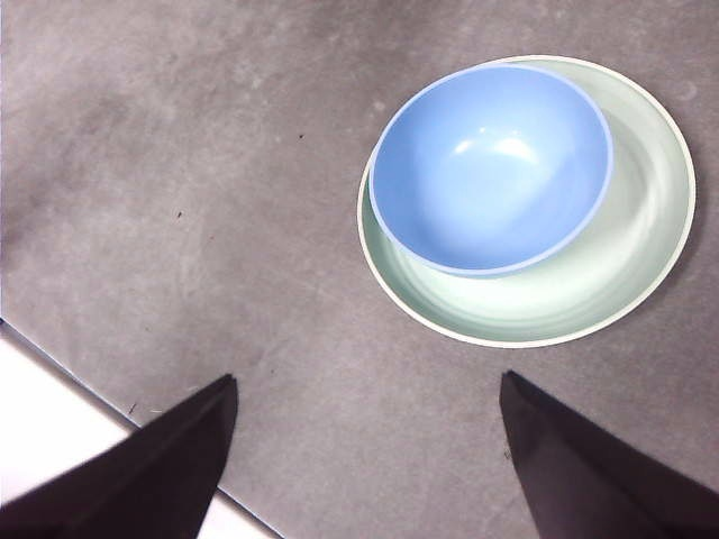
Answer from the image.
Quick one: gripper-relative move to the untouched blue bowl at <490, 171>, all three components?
8.5 centimetres right, 0.7 centimetres up, 25.2 centimetres forward
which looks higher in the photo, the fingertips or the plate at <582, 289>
the plate at <582, 289>
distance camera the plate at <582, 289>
30.3 centimetres
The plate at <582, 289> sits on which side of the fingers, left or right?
right
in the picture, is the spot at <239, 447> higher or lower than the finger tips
lower
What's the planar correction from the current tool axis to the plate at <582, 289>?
12.7 centimetres right, 4.9 centimetres down
